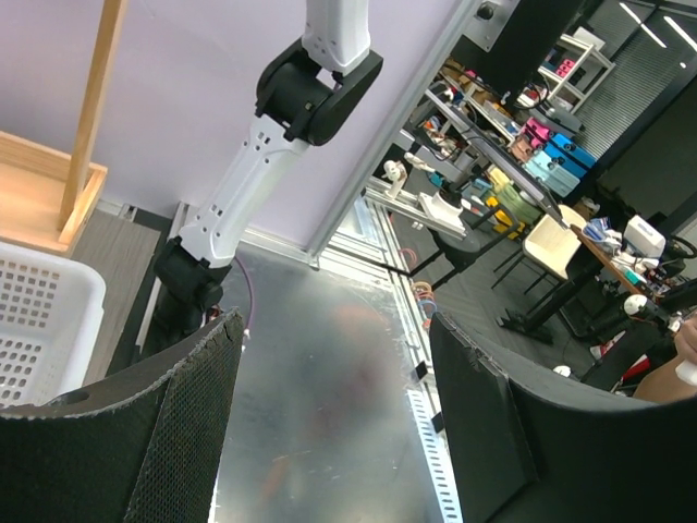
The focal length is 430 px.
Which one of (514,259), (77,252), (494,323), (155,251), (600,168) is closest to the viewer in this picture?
(77,252)

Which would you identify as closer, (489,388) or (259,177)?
(489,388)

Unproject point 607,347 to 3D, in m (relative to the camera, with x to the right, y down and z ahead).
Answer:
(2.172, 0.702, 3.570)

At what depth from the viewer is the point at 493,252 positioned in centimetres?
421.3

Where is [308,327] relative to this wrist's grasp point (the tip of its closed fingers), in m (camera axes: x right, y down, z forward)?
(-0.071, 0.098, 0.632)

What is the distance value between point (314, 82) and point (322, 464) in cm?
49.2

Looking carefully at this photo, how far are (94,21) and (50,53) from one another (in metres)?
0.091

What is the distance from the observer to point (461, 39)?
86.7 centimetres

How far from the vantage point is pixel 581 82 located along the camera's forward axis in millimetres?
4762

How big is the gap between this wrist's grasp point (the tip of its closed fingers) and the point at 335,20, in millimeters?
368

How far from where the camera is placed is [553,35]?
753 mm

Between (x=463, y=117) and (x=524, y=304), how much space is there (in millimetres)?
3118

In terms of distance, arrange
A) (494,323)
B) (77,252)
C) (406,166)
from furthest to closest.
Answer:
(494,323) > (406,166) > (77,252)

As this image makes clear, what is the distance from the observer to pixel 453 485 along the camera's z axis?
2.220 ft

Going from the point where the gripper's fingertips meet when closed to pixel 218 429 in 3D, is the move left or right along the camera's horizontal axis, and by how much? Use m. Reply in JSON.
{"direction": "left", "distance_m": 0.033}

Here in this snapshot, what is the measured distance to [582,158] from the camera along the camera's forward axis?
4.251 metres

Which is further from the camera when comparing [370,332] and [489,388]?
[370,332]

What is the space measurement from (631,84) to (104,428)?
5.449m

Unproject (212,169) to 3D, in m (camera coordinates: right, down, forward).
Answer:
(-0.266, -0.184, 0.832)

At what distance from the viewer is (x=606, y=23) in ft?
15.198

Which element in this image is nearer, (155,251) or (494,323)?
(155,251)

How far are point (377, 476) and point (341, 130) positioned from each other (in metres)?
0.596

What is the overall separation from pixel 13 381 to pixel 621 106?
17.326 ft

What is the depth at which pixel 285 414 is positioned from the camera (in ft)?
2.027

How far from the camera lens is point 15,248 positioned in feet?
1.530

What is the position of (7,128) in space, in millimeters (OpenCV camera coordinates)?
(-583, -231, 720)

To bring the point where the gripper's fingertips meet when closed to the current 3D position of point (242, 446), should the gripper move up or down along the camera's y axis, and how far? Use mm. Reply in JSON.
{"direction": "down", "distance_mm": 216}
